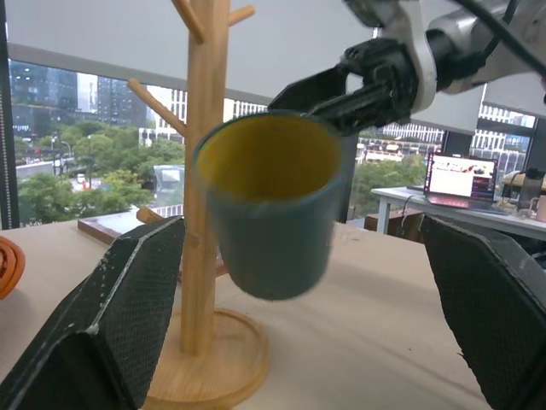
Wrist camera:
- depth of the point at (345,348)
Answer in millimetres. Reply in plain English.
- 318mm, roughly.
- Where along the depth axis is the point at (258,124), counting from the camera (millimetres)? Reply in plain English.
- Looks like 213mm.
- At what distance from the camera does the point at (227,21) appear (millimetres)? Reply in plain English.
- Roughly 228mm.
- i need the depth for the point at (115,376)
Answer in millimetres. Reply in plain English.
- Roughly 60mm from the viewpoint.
